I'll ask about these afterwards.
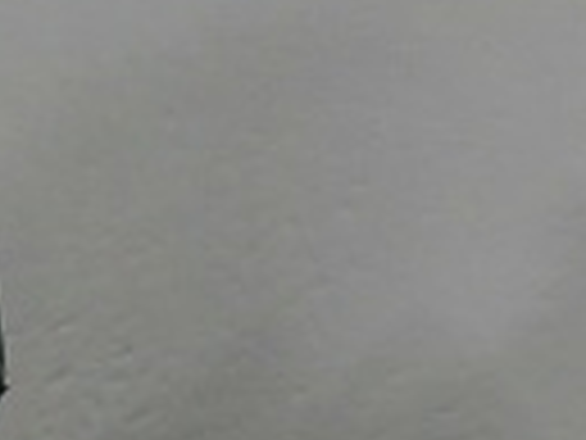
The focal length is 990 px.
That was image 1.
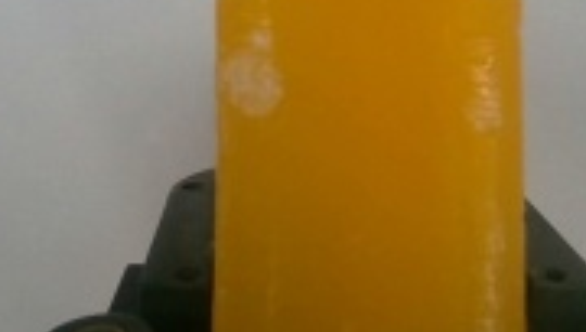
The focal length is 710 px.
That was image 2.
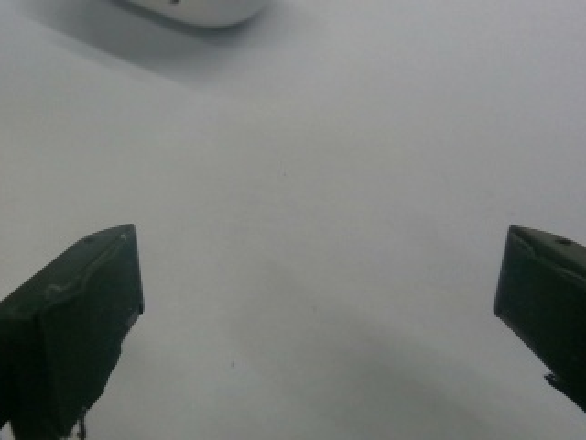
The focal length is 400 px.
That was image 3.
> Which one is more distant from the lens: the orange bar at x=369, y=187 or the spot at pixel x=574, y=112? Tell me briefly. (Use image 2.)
The spot at pixel x=574, y=112 is farther.
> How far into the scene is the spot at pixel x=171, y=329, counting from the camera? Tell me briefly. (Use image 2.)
I'd estimate 7.7 cm.
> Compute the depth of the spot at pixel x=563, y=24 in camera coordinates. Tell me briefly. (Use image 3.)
It's 24.0 cm away.
